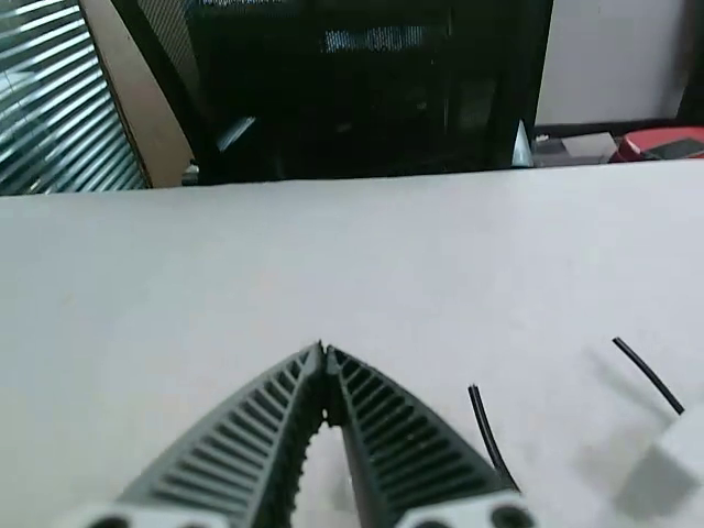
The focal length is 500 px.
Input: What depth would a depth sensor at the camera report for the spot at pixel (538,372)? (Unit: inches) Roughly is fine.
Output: From the viewpoint of this photo, the spot at pixel (538,372) is 12 in away.
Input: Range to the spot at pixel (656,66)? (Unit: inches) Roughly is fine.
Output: Measured from the camera, the spot at pixel (656,66) is 81 in away.
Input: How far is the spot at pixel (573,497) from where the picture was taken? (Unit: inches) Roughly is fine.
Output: Seen from the camera, the spot at pixel (573,497) lies at a depth of 9 in.
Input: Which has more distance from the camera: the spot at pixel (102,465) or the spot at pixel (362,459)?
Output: Of the spot at pixel (362,459) and the spot at pixel (102,465), the one sitting further away is the spot at pixel (102,465).
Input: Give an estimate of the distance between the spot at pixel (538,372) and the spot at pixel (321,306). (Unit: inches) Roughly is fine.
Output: The actual distance between the spot at pixel (538,372) and the spot at pixel (321,306) is close to 6 in.
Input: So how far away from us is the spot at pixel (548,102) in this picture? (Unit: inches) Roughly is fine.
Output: The spot at pixel (548,102) is at a depth of 86 in.
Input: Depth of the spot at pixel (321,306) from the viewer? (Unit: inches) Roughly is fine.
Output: Looking through the camera, the spot at pixel (321,306) is about 14 in away.
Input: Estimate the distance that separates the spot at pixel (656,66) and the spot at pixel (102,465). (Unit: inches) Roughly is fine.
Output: Going straight from the spot at pixel (656,66) to the spot at pixel (102,465) covers 96 in.
